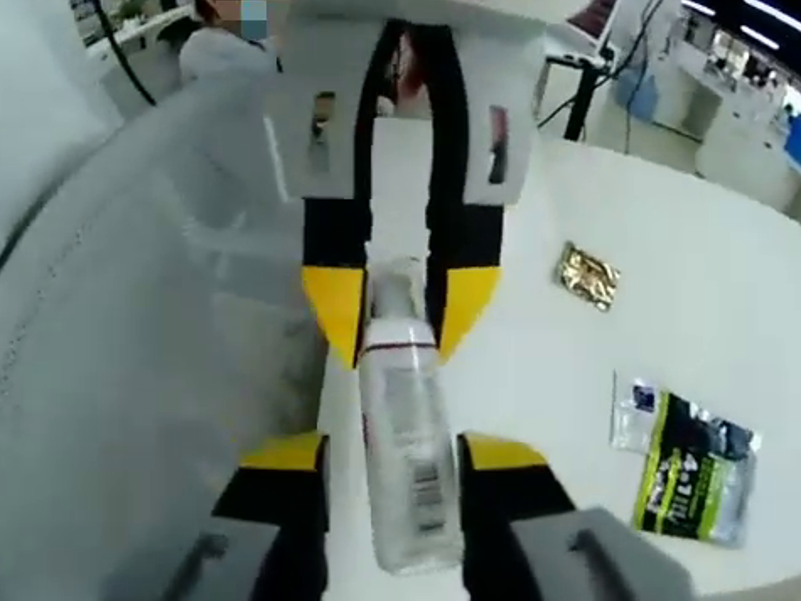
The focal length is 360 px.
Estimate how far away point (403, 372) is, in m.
0.118
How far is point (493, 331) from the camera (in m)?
0.256
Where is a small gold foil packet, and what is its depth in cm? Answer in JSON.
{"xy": [591, 279], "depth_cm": 29.1}
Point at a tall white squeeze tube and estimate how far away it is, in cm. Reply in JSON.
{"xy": [407, 433], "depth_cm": 10.7}
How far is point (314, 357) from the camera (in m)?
0.239
